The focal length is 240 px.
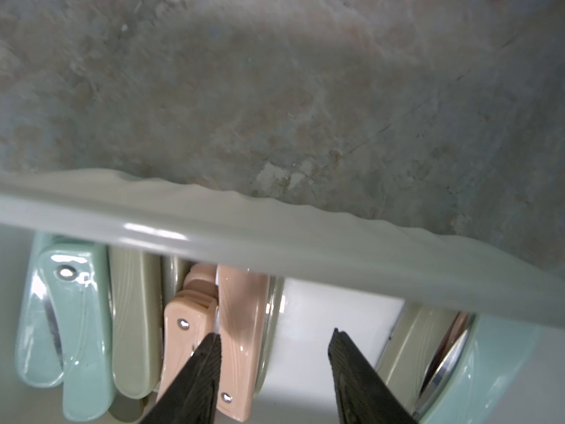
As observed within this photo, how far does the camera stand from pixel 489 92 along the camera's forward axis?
0.096 metres

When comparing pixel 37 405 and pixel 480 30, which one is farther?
pixel 37 405

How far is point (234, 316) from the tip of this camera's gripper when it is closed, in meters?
0.021

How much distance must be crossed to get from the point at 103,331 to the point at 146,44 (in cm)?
11.2

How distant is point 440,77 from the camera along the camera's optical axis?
0.306ft

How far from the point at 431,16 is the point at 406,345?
128 millimetres

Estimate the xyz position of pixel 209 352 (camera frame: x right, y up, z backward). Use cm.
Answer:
(-2.5, -4.5, -8.1)

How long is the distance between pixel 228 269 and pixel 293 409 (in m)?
0.100

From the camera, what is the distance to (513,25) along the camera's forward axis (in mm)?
88

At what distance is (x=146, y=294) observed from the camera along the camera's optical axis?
3.83 inches

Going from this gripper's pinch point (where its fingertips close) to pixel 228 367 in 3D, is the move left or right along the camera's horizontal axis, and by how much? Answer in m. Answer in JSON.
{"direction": "left", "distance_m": 0.022}

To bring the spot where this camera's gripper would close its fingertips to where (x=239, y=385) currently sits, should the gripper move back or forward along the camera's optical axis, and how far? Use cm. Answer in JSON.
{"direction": "forward", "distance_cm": 2.1}

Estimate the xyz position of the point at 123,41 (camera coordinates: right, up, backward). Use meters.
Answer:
(-0.060, 0.060, -0.085)

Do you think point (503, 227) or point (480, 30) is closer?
point (480, 30)

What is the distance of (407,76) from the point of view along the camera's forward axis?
93 mm

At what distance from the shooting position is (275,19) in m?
0.085

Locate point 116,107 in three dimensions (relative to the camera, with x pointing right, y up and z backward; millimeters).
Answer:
(-67, 39, -92)

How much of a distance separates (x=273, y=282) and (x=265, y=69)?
0.083 m

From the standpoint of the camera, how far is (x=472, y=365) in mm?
108

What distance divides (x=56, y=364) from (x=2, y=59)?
122 millimetres

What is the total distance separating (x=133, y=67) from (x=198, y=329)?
10.4 centimetres

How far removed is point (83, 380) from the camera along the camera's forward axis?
10.7 centimetres

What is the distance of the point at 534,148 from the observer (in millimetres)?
103

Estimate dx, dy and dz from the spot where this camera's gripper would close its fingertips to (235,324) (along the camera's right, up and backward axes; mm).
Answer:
(-16, 3, -11)
